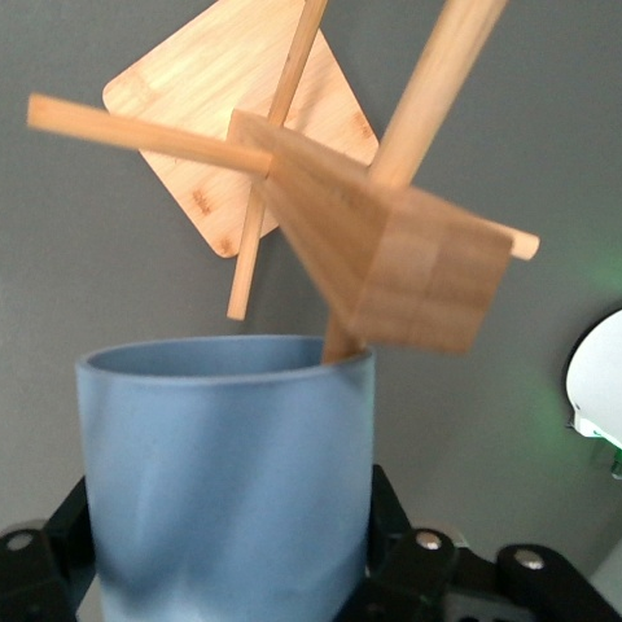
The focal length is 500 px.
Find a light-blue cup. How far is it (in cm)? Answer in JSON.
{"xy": [228, 443], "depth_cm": 10.0}
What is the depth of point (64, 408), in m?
0.467
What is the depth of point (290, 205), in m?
0.149
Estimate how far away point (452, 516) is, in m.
0.613
